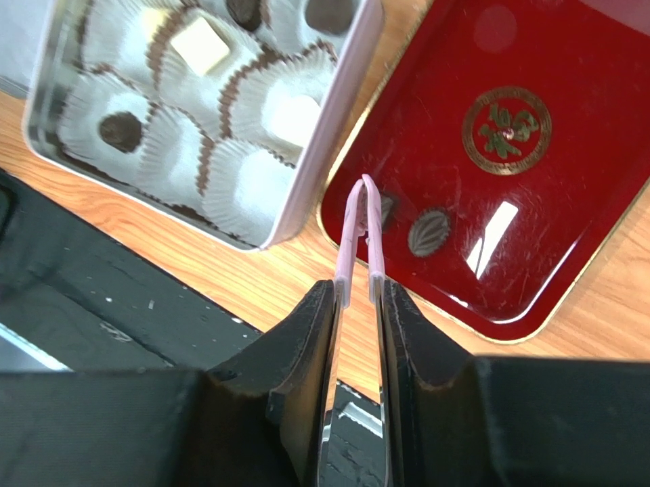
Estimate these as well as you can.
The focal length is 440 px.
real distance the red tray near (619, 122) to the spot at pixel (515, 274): 11.4 centimetres
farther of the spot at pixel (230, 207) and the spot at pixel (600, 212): The spot at pixel (230, 207)
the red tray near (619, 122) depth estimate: 25.5 centimetres
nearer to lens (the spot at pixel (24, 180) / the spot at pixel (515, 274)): The spot at pixel (515, 274)
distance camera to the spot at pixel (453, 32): 27.1 centimetres
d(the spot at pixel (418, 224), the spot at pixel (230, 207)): 12.9 centimetres
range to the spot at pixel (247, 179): 31.0 centimetres
